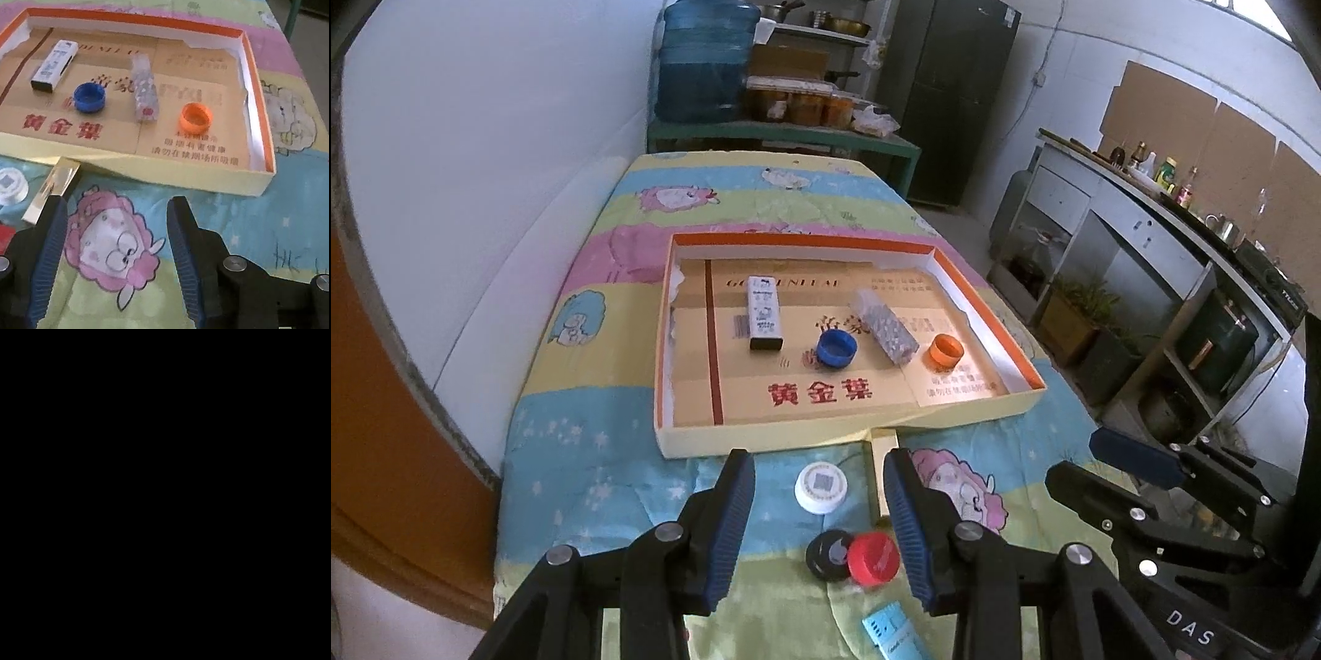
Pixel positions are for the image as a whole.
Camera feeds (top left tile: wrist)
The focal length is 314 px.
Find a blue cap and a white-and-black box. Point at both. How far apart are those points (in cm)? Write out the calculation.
Blue cap: pixel (89, 98), depth ~ 30.6 cm
White-and-black box: pixel (54, 67), depth ~ 32.3 cm
Offset in the image plane ~ 5.2 cm
Depth offset = 32.3 - 30.6 = 1.7 cm
Total distance = sqrt(offset in the image plane**2 + depth offset**2) = sqrt(5.2**2 + 1.7**2) = 5.5 cm
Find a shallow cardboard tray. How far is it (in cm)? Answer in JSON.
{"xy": [257, 181], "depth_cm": 21.9}
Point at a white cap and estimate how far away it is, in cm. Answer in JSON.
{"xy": [8, 185], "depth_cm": 22.8}
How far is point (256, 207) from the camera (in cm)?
22.8
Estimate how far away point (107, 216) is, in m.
0.222
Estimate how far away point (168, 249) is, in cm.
20.5
